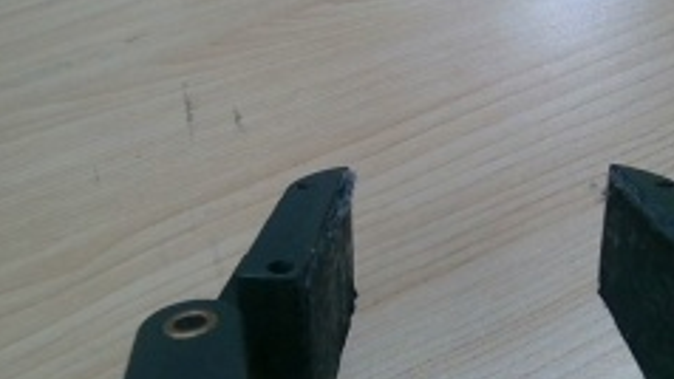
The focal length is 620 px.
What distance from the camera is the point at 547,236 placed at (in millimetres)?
206

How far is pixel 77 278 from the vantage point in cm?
24.3

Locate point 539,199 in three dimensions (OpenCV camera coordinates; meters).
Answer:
(0.074, 0.004, 0.216)

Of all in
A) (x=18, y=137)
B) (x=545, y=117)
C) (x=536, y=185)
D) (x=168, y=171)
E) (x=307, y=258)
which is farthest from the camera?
(x=18, y=137)

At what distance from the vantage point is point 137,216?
25.6cm

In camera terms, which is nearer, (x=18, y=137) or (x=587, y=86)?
(x=587, y=86)

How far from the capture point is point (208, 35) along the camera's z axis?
32.9 centimetres

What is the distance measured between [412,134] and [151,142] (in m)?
0.116

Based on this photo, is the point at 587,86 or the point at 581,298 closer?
the point at 581,298

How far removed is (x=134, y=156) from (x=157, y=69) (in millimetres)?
60

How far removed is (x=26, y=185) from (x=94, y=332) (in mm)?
92

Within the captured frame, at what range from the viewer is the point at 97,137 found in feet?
0.966

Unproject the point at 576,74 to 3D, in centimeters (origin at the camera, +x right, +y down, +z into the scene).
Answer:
(10.2, -4.9, 25.1)

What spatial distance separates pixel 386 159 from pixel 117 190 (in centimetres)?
11.3

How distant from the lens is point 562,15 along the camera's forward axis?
0.278 m

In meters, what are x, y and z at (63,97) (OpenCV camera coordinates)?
(-0.132, -0.045, 0.320)

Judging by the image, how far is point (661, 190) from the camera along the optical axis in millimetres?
87

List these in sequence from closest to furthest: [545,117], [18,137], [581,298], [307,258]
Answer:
[307,258], [581,298], [545,117], [18,137]

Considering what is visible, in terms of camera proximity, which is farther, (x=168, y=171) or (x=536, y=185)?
(x=168, y=171)

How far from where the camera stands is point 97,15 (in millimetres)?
364

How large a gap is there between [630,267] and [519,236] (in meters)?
0.121

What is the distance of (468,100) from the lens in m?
0.257

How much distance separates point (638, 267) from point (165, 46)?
0.954 feet
